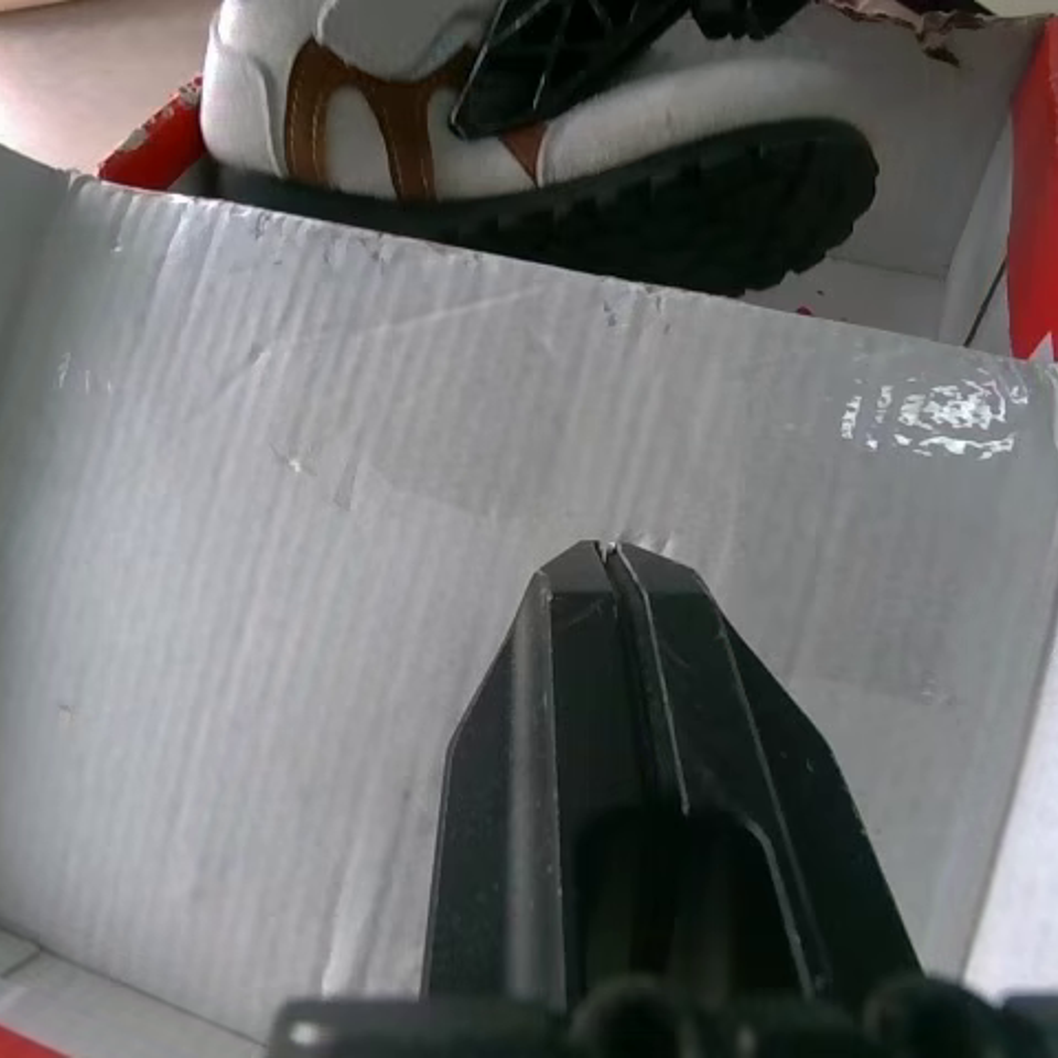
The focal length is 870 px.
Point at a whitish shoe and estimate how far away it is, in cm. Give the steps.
Position in the image: (717, 175)
Edge pixels: (205, 74), (870, 196)
Span in pixels = sqrt((870 - 205)^2 + (196 - 74)^2) = 676 px
Physical span ≈ 13.4 cm
Distance from the camera = focal length * physical span / span in pixels = 870 * 13.4 / 676 = 17.2 cm
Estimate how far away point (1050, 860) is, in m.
0.103
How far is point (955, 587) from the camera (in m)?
0.113
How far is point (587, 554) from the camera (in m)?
0.102
